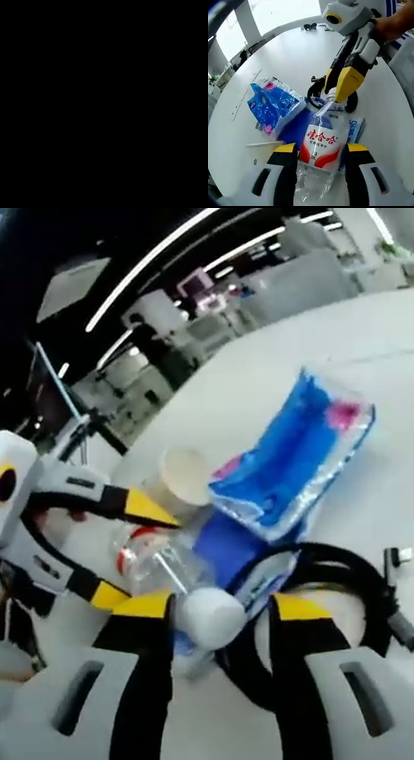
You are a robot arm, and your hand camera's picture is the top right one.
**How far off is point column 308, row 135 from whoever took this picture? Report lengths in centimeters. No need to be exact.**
10 cm

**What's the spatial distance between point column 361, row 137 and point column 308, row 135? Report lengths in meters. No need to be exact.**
0.10 m

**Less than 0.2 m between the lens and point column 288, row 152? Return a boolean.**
True

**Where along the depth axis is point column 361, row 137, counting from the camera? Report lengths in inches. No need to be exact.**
5 in

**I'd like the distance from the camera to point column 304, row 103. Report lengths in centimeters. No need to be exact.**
18 cm

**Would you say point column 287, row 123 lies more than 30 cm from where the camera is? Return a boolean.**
False

